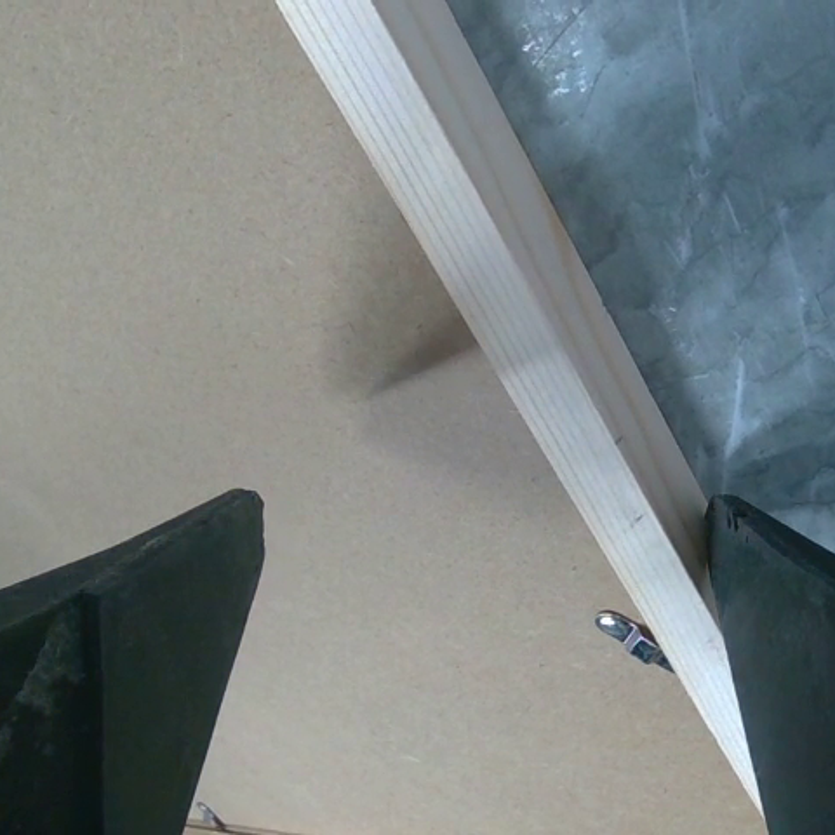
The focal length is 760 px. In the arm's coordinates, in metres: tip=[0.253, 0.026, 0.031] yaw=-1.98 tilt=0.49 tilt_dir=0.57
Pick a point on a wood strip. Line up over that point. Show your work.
Wood strip: pixel (385, 47)
Spot straight below the gripper: (519, 454)
Offset right in the picture ≈ -0.019 m
Offset up in the picture ≈ 0.081 m
Picture right, in the arm's axes = (cos(yaw), sin(yaw)) = (cos(-1.98), sin(-1.98)) = (-0.398, -0.917)
Picture up, in the arm's axes = (-sin(yaw), cos(yaw)) = (0.917, -0.398)
Move = offset right × picture right + offset up × picture up = -0.019 × (-0.398, -0.917) + 0.081 × (0.917, -0.398) = (0.082, -0.015) m
Goal = tip + move = (0.253, 0.026) + (0.082, -0.015) = (0.335, 0.011) m
Distance to move = √(0.082² + (-0.015)²) = 0.083 m
Lined up to begin with (within 0.02 m)? 0.083 ≥ 0.02, so no
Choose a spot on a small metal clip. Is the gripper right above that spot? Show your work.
Small metal clip: pixel (616, 625)
Spot straight below the gripper: (519, 454)
Offset right in the picture ≈ 0.026 m
Offset up in the picture ≈ -0.042 m
Picture right, in the arm's axes = (cos(yaw), sin(yaw)) = (cos(-1.98), sin(-1.98)) = (-0.398, -0.917)
Picture up, in the arm's axes = (-sin(yaw), cos(yaw)) = (0.917, -0.398)
Move = offset right × picture right + offset up × picture up = 0.026 × (-0.398, -0.917) + (-0.042) × (0.917, -0.398) = (-0.049, -0.007) m
Goal = tip + move = (0.253, 0.026) + (-0.049, -0.007) = (0.204, 0.019) m
Distance to move = √((-0.049)² + (-0.007)²) = 0.049 m
Lined up (within 0.02 m)? 0.049 ≥ 0.02, so no
